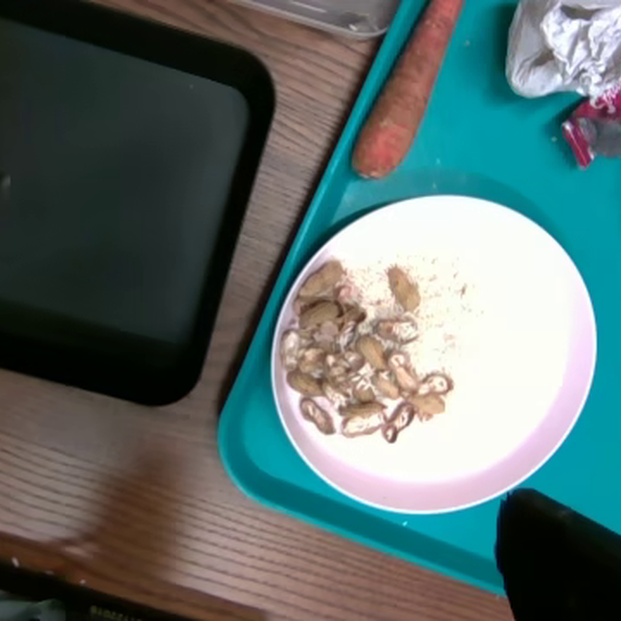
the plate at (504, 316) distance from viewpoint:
33 cm
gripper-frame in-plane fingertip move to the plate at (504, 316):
right: 16 cm and down: 7 cm
